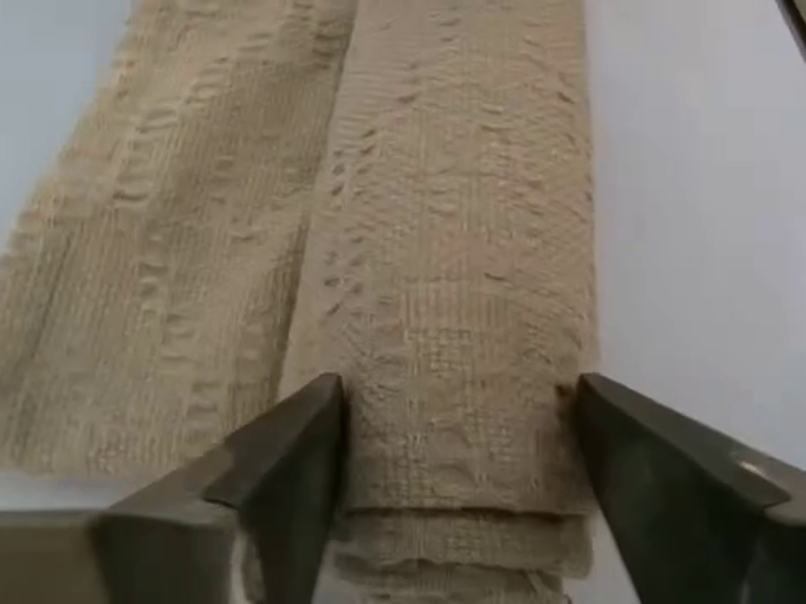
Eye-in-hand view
the roll @ <120, 302> from gripper fingertips (mm): 86
